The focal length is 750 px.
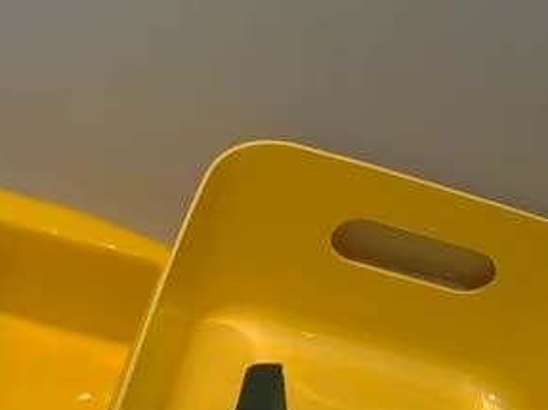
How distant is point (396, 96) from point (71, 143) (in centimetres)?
14.7

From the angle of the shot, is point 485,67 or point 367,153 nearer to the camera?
point 485,67

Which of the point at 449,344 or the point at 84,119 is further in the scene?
the point at 449,344

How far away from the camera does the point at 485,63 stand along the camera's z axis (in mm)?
277

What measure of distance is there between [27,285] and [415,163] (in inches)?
6.93

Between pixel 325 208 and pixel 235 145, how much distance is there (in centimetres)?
4.7

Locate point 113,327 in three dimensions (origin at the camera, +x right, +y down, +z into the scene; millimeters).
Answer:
(-72, 56, 357)

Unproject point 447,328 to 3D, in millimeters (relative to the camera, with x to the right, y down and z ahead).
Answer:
(89, 64, 376)

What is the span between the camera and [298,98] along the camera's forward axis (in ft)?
1.007

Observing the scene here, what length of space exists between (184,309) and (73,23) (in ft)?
0.436

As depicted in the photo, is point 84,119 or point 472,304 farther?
point 472,304

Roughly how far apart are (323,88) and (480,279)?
132 mm

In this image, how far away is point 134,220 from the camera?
1.238 feet

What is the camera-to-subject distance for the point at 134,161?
1.149 feet

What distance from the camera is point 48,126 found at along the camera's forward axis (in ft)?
1.134

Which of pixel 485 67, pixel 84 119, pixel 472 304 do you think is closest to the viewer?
pixel 485 67

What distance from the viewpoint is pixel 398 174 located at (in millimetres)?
318

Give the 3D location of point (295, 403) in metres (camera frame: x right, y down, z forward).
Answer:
(0.011, 0.098, 0.369)

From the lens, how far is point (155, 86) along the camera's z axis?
31.8 centimetres

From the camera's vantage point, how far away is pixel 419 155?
31.5 cm

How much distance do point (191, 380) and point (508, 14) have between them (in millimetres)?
220

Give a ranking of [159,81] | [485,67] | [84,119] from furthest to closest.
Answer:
[84,119], [159,81], [485,67]

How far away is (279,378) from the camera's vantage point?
16.5 centimetres
